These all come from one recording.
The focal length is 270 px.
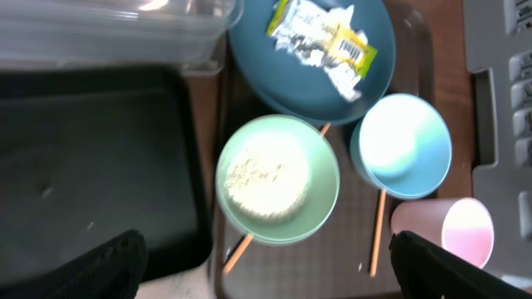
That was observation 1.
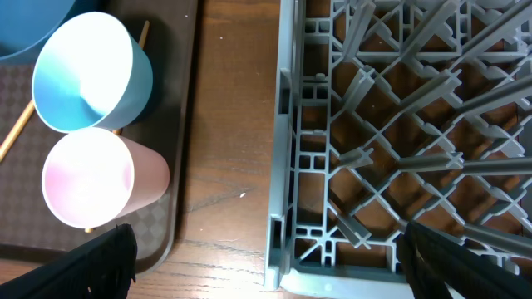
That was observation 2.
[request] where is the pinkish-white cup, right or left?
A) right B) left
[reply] B
